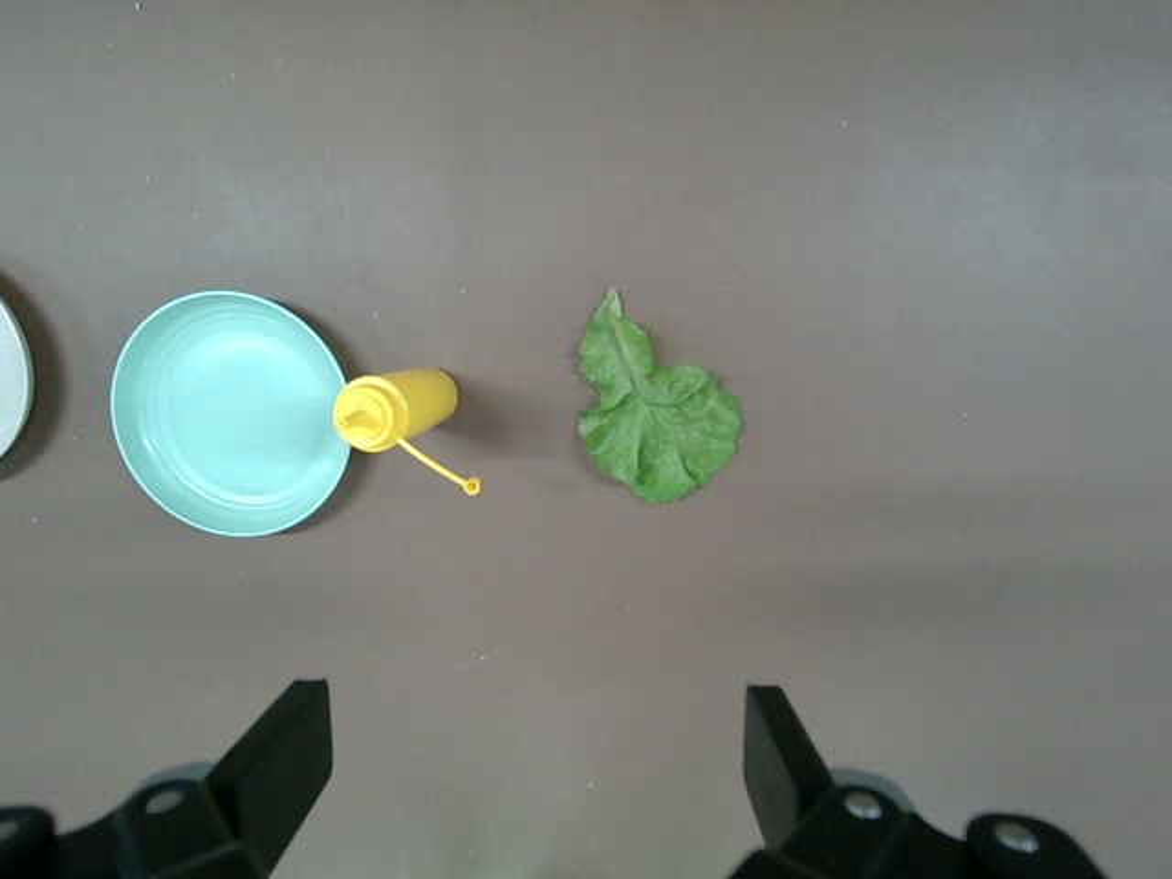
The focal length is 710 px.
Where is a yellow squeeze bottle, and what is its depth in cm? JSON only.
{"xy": [379, 411], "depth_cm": 42.8}
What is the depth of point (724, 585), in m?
0.592
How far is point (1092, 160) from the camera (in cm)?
52.4
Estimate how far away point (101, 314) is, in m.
0.580
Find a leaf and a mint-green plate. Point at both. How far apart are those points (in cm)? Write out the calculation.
Leaf: at (661, 431), depth ≈ 56.6 cm
Mint-green plate: at (226, 385), depth ≈ 57.9 cm
Gap across the image ≈ 35.8 cm
Depth gap = 57.9 - 56.6 = 1.3 cm
Distance = √(gap across the image² + depth gap²) = √(35.8² + 1.3²) = 35.8 cm
